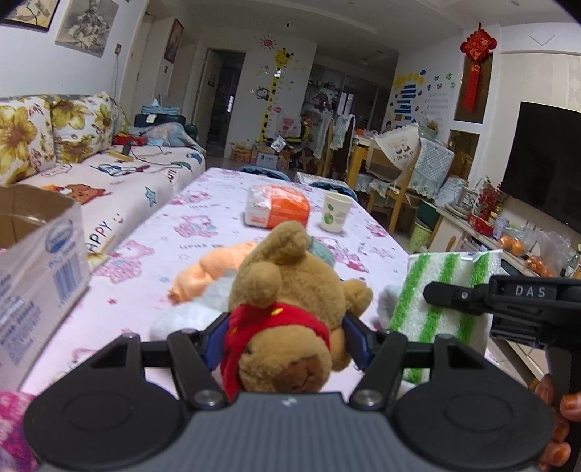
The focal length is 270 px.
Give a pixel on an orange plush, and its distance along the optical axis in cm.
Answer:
(206, 268), 25.8 cm

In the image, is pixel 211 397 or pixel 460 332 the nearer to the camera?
pixel 211 397

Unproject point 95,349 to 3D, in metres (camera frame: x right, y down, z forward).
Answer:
(-0.162, 0.079, 0.177)

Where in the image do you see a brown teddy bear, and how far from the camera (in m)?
[290,301], 0.119 m

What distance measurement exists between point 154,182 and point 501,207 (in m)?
1.865

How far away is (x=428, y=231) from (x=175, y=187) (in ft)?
5.135

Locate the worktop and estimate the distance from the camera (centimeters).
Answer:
(152, 232), 38.4 centimeters

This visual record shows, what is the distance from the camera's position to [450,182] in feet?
5.505

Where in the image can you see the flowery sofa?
[54, 145]

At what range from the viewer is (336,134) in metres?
2.110

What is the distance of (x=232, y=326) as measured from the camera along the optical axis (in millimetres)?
117

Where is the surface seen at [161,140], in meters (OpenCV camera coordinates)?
(-0.801, -0.728, 1.480)

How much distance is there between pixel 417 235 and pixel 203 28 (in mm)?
3827

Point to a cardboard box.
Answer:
(36,261)

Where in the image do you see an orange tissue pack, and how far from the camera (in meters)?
[277,208], 0.482 meters

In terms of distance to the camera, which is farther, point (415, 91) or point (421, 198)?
point (415, 91)

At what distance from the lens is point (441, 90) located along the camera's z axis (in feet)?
5.981

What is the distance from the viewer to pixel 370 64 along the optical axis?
128.88 inches

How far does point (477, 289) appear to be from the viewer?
152 millimetres

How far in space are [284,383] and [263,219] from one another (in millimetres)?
405

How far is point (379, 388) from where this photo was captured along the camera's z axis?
2.55 inches

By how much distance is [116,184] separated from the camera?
78.3cm

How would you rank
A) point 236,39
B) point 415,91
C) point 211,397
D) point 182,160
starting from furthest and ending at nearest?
point 236,39
point 415,91
point 182,160
point 211,397
